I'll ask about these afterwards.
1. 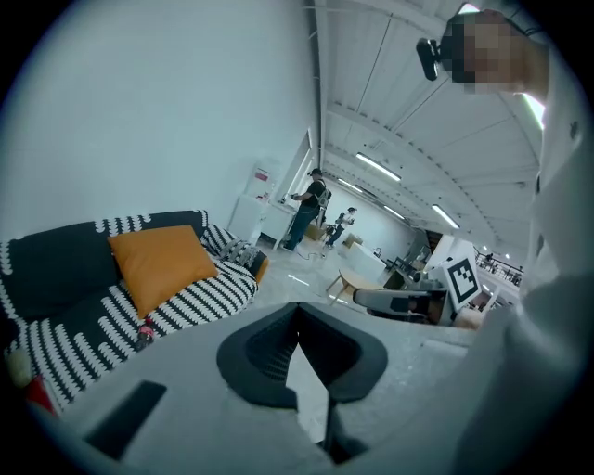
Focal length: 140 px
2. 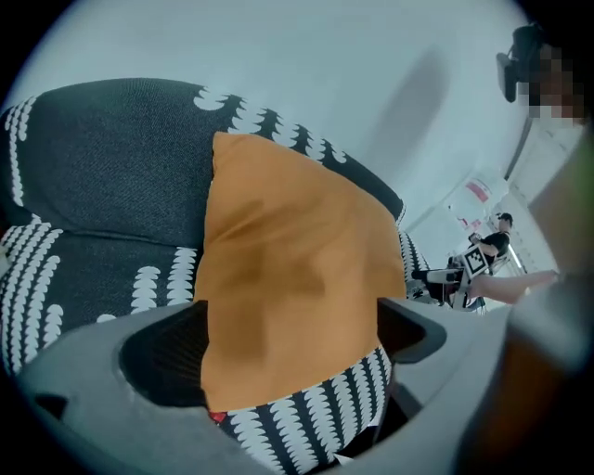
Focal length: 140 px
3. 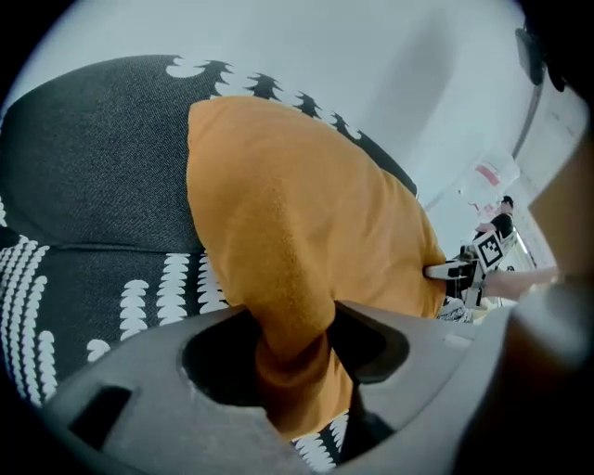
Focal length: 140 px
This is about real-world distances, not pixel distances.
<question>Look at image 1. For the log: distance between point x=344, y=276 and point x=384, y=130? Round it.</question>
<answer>It comes to 9 feet.</answer>
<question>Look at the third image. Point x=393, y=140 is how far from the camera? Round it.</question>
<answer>The camera is 1 foot from point x=393, y=140.</answer>
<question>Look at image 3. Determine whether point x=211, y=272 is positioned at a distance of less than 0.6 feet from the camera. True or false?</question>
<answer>False.</answer>
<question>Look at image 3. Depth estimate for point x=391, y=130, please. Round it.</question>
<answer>I'd say 1 foot.</answer>
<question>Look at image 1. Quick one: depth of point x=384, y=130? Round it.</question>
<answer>6 feet from the camera.</answer>
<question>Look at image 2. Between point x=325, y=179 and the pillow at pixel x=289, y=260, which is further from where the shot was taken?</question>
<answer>It would be point x=325, y=179.</answer>
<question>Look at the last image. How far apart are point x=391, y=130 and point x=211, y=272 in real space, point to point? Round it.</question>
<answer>Roughly 2 feet.</answer>
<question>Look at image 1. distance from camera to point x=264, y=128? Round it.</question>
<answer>Close to 4 feet.</answer>
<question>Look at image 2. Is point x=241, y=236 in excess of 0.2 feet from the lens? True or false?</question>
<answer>True.</answer>
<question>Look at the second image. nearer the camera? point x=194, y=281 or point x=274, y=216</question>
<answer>Point x=274, y=216.</answer>
